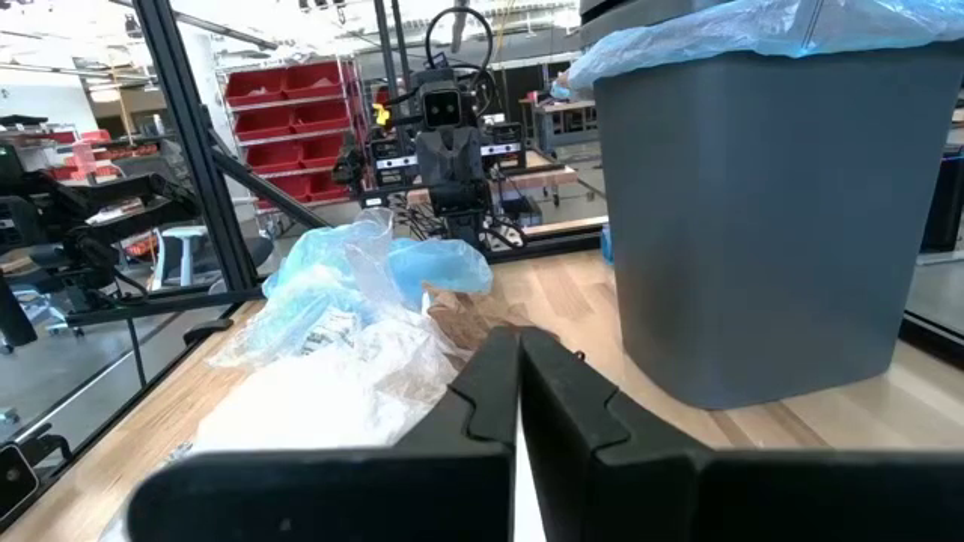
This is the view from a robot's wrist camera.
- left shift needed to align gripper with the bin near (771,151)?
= no
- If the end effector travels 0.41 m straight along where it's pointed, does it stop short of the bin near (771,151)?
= no
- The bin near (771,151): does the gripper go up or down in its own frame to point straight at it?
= up
